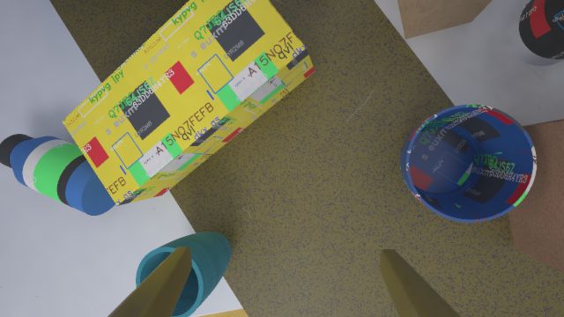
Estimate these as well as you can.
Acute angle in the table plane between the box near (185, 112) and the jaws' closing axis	37 deg
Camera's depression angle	78 deg
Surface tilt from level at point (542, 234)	90 deg
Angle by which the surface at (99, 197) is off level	90 deg
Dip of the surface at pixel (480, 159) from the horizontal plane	78 deg
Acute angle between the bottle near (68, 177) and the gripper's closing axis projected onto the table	19 deg
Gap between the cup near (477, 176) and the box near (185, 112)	79 mm
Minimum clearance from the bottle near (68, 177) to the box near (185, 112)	6 mm
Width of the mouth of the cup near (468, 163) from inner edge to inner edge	59 mm
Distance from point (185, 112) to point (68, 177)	111 mm
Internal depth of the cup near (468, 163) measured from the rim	57 mm
